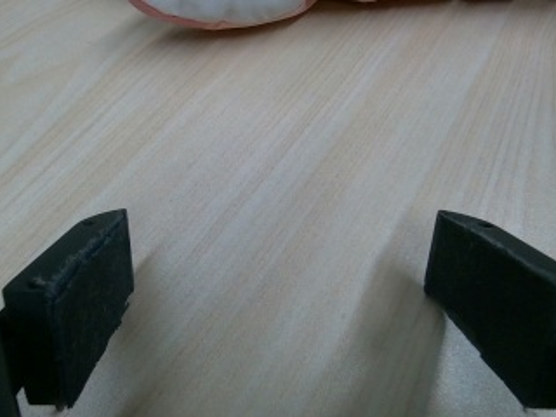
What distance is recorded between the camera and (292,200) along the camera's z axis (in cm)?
11.9

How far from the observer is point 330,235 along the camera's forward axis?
114 mm

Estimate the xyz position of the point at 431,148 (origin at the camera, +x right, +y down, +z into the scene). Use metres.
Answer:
(0.052, -0.020, 0.132)

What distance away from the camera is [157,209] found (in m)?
0.11

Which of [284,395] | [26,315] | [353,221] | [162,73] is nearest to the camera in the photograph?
[26,315]

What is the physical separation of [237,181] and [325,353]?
0.187 ft

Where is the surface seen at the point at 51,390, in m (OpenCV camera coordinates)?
(-0.038, 0.031, 0.060)

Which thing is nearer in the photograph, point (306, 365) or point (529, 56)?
point (306, 365)

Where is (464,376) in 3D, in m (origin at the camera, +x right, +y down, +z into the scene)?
(0.047, 0.043, 0.099)

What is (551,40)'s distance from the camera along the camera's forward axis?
0.529 feet

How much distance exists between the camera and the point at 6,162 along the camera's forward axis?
11.6 centimetres

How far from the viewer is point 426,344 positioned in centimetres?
10.2

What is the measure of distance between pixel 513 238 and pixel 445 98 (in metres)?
0.08

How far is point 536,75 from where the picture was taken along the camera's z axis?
15.1cm

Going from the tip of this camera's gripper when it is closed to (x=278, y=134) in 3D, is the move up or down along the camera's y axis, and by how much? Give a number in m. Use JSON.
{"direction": "up", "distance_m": 0.033}

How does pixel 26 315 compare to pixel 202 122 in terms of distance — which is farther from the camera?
pixel 202 122

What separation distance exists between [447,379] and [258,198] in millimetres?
70

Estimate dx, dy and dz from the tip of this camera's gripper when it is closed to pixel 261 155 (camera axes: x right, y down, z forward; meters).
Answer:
(-0.006, -0.025, 0.012)

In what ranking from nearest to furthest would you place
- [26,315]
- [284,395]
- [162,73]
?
[26,315], [284,395], [162,73]

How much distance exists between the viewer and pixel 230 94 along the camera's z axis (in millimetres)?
137

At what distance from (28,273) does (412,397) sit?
91 mm

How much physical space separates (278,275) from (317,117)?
6.0 centimetres

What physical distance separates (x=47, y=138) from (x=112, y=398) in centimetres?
8.7

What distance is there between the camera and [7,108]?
0.13 meters

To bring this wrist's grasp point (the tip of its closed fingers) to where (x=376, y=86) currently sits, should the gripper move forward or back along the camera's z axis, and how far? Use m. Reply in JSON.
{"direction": "forward", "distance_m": 0.030}

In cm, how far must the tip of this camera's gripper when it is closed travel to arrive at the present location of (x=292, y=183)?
1.8

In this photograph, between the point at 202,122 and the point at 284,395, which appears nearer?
the point at 284,395
